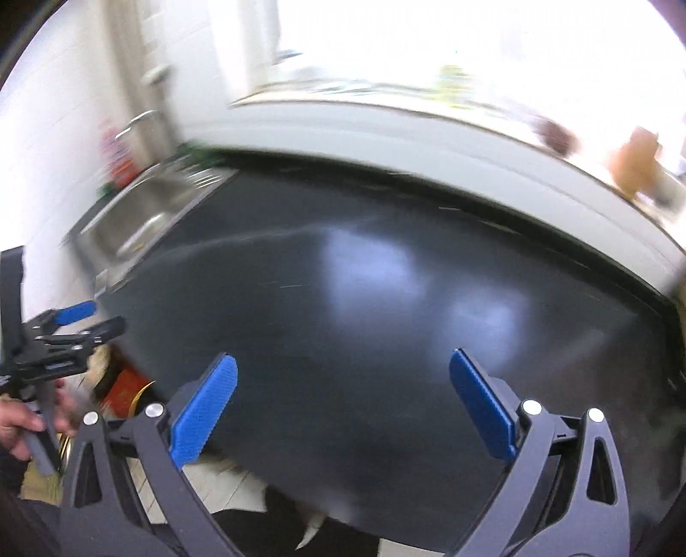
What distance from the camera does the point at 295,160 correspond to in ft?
1.79

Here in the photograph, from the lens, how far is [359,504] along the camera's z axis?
0.650 feet

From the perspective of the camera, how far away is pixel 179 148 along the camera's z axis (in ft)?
2.00

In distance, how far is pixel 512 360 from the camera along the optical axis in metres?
0.28

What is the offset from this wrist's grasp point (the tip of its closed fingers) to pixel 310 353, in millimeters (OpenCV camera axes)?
(-43, 50, 178)

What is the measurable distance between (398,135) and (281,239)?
0.28 meters

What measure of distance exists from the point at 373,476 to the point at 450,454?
0.283 feet

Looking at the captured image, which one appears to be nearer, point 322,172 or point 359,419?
point 359,419

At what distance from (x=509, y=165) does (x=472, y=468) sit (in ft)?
1.45

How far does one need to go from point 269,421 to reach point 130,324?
0.30 m

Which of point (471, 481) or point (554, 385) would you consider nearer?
point (471, 481)

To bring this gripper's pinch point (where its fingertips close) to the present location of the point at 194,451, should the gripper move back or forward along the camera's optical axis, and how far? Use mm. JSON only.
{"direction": "back", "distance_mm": 66}

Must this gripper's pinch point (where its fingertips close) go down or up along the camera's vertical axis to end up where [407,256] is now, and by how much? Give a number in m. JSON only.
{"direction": "up", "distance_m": 0.075}

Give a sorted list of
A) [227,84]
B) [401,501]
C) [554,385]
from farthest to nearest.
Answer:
[227,84]
[554,385]
[401,501]

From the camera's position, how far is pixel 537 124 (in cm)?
29.2

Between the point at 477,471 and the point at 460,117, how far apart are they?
497 mm

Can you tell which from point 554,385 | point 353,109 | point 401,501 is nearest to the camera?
point 401,501

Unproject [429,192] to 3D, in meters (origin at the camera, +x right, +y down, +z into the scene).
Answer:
(0.157, -0.166, 0.455)

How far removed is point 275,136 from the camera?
0.53 meters

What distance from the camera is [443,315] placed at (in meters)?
0.33

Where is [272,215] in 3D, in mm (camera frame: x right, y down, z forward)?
(-136, -122, 468)

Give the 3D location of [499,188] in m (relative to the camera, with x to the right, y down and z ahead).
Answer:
(0.272, -0.164, 0.387)

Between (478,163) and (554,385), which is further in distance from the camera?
(478,163)

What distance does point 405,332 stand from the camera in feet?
1.04

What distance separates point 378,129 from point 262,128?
0.29 m

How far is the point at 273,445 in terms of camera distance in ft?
0.79

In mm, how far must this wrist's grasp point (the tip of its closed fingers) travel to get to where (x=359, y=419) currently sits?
172
